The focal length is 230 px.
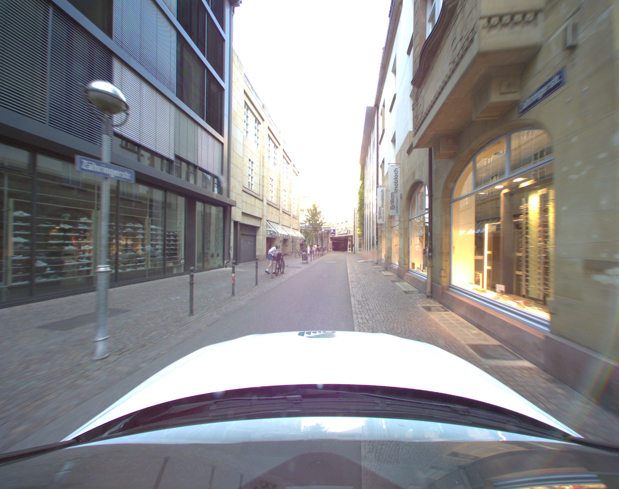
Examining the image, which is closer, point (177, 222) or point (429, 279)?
point (429, 279)

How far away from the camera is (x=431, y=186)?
6497 mm

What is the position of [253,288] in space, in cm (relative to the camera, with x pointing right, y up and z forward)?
(-213, -158, 825)

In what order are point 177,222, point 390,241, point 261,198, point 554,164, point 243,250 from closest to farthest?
point 554,164 → point 177,222 → point 390,241 → point 243,250 → point 261,198

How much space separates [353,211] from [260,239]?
24401 millimetres

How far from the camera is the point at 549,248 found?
2674 millimetres

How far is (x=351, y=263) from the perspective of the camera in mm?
19057

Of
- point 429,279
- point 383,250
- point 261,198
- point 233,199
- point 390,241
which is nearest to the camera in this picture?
point 429,279

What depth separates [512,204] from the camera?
13.9 feet

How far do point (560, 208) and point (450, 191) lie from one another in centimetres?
339

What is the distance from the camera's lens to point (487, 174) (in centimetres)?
636

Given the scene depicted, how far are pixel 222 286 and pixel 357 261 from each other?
1409 centimetres

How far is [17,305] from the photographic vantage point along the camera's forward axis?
537cm

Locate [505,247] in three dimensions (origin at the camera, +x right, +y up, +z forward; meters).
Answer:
(3.56, -0.08, 4.30)

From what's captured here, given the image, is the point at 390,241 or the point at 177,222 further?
the point at 390,241

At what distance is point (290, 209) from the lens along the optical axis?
31.6 metres

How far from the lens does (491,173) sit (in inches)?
249

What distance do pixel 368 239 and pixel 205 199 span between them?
1706 centimetres

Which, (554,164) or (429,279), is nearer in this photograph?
(554,164)

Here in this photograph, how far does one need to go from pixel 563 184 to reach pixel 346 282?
7.17 meters

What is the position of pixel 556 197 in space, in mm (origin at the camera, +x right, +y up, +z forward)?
(2731, 504, 2611)

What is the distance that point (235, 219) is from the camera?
15.9 meters

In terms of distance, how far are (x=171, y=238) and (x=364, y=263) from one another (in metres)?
13.7
